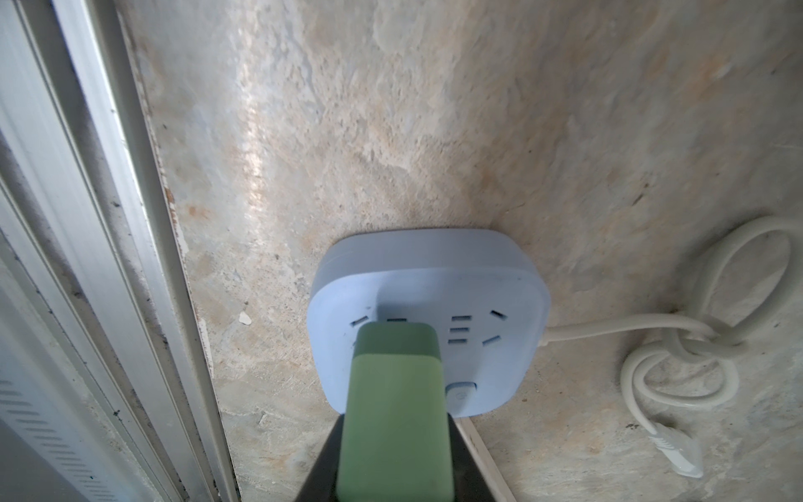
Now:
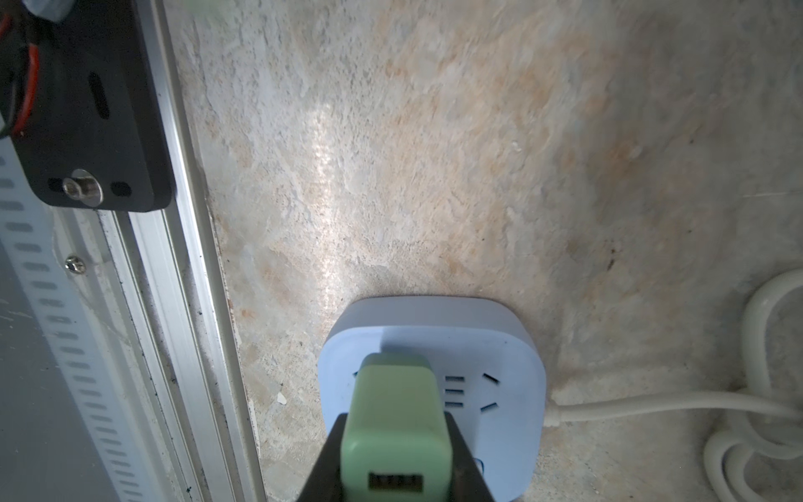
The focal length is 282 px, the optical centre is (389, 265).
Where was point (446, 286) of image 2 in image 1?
[471, 203]
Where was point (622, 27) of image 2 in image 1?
out of view
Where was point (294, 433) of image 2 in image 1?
[258, 353]
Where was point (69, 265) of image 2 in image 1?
out of view
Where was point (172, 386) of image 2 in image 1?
[77, 301]
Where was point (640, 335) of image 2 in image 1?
[628, 269]
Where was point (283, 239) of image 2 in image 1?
[262, 104]
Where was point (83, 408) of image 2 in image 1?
out of view
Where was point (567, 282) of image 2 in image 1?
[592, 213]
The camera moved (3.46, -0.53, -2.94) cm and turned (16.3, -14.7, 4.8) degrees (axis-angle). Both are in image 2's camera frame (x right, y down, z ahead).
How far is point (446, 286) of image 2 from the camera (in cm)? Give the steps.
Match in image 1: (471, 203)
Lens distortion: small
Without the rotation = (471, 203) rotated by (-16.3, 14.7, -4.8) degrees = (552, 272)
Disparity in x = 552 − 446 = 106 px
Pixels from centre = 552 − 389 = 163 px
Depth = (focal length × move right − pixels from centre × move ahead) ÷ disparity = (282 × 3.46 − 163 × (-2.94)) ÷ 106 = (975.72 − (-479.22)) ÷ 106 = 1454.94 ÷ 106 = 13.7 cm
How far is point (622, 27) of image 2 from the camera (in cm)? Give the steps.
Match in image 1: out of view, so can't triangulate
Depth ≈ 9.7 cm
